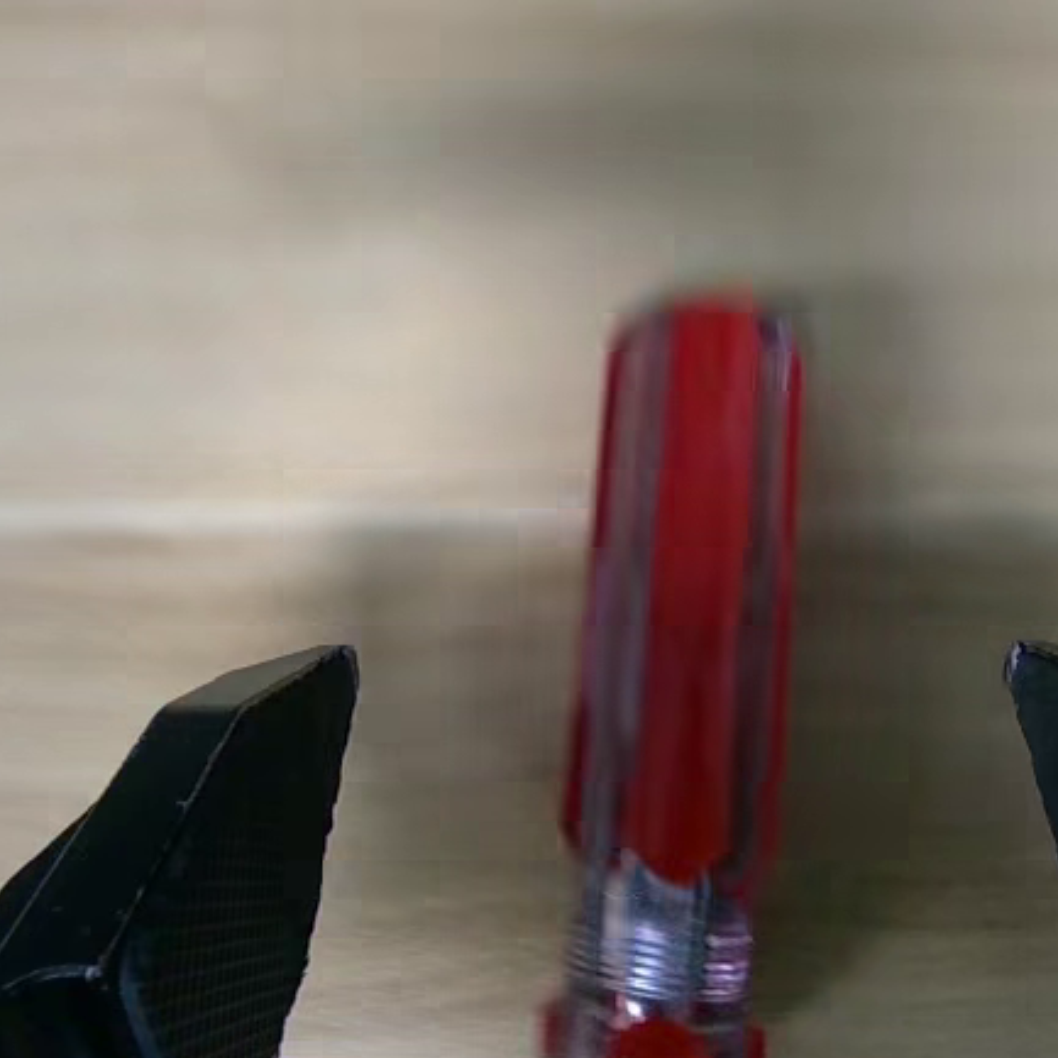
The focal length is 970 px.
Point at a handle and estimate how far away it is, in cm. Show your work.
Position in the image: (682, 709)
Opposite edges: (572, 725), (784, 740)
Apparent size = √((784 − 572)² + (740 − 725)²) = 213 px
True size ≈ 2.3 cm
Distance from the camera = focal length × true size / apparent size = 970 × 2.3 / 213 = 10.5 cm
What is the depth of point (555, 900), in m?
0.112
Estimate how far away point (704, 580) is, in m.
0.101
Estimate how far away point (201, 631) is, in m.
0.119
